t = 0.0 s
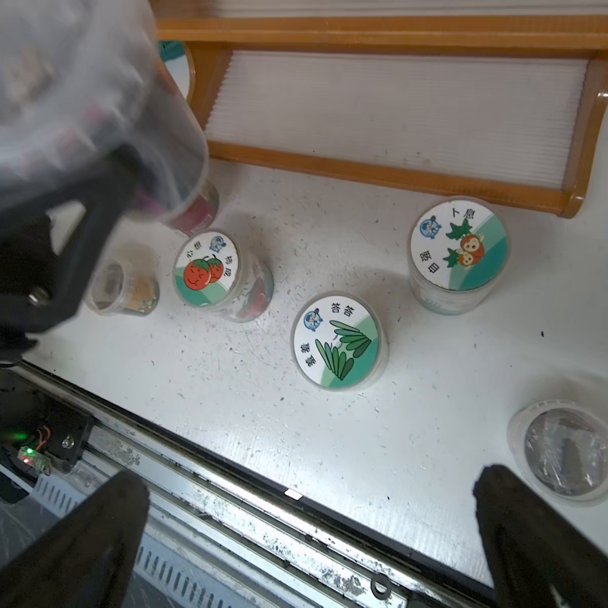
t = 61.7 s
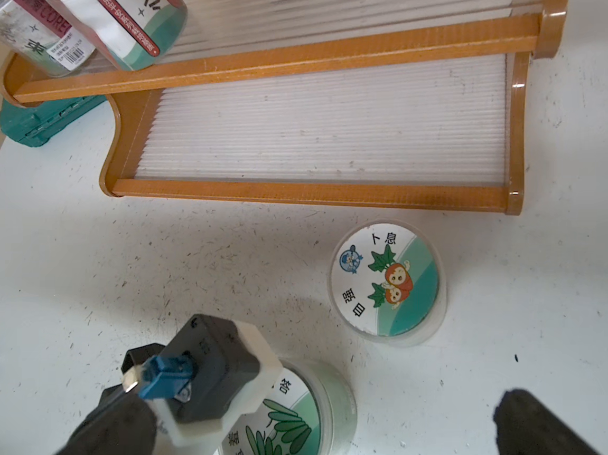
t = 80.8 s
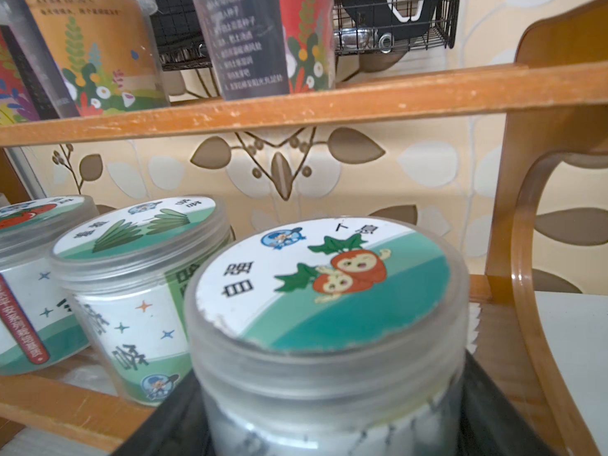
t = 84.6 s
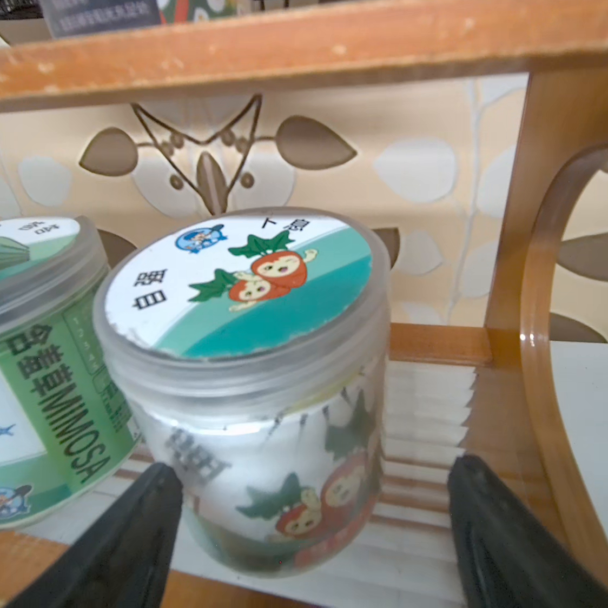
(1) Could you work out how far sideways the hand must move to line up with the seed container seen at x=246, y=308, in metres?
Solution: left by 0.016
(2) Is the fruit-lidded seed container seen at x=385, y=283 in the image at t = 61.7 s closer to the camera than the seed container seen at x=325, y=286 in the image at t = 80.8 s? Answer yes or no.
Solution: no
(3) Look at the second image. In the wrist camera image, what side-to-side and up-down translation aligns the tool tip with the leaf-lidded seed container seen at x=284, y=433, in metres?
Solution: left by 0.023; down by 0.142
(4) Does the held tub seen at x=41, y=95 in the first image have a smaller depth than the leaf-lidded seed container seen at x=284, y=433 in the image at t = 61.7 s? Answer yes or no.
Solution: yes
